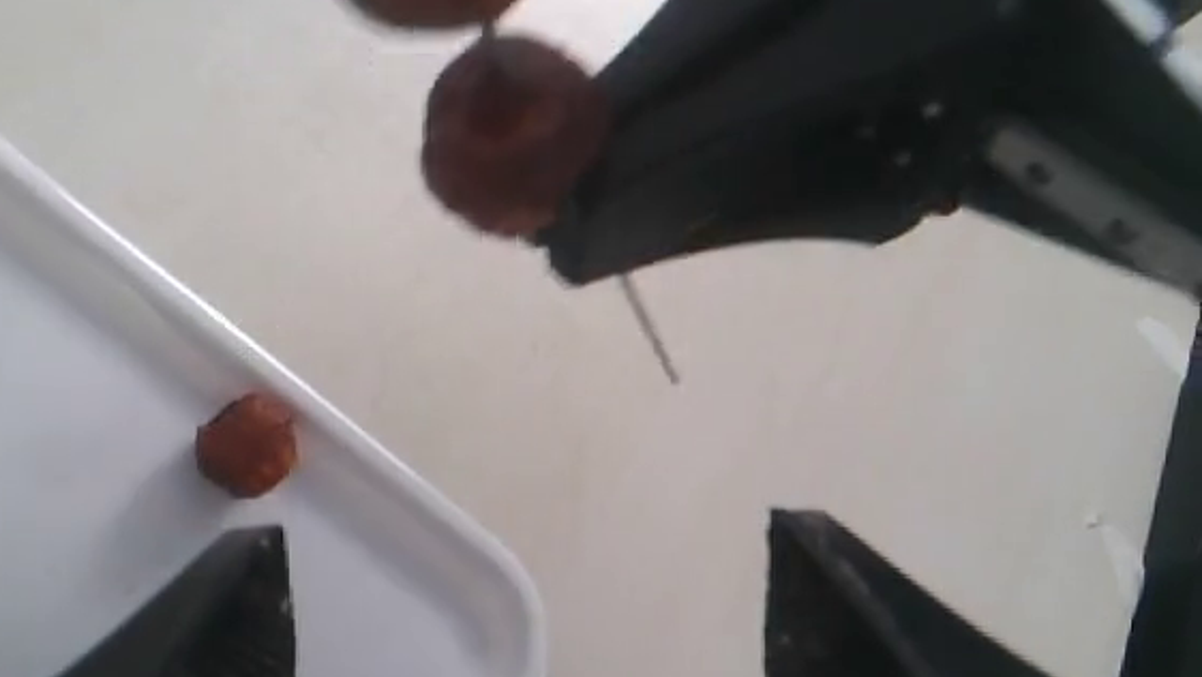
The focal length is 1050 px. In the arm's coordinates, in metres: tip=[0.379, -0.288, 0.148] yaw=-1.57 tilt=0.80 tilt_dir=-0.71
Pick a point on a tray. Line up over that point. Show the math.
Tray: at (28, 373)
Where the gripper would land: (134, 567)
Error right in the image ≈ -0.027 m
Error up in the image ≈ 0.045 m
Image right, in the arm's axes = (cos(yaw), sin(yaw)) = (cos(-1.57), sin(-1.57)) = (0.001, -1.000)
Image up, in the arm's axes = (-sin(yaw), cos(yaw)) = (1.000, 0.001)
Move = error right · image right + error up · image up = -0.027 · (0.001, -1.000) + 0.045 · (1.000, 0.001) = (0.045, 0.027) m
Goal = tip + move = (0.379, -0.288) + (0.045, 0.027) = (0.424, -0.261) m
Length of the move = √(0.045² + 0.027²) = 0.052 m
Lined up already (within 0.02 m)? 0.052 ≥ 0.02, so no
